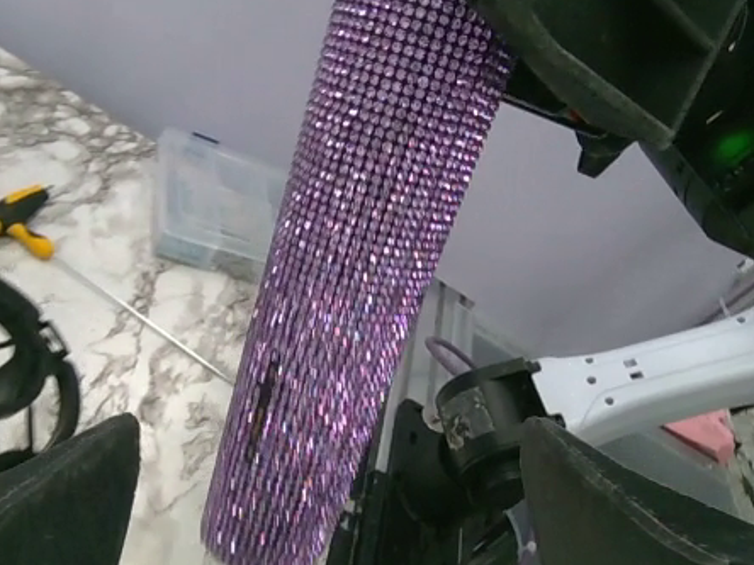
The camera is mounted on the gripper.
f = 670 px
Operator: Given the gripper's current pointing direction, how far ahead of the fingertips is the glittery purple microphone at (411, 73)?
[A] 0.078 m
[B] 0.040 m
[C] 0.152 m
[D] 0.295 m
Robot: B
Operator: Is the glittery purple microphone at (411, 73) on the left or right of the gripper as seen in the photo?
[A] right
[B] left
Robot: A
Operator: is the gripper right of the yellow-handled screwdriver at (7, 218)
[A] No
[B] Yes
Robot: B
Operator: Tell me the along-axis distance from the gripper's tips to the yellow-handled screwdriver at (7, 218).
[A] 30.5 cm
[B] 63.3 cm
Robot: A
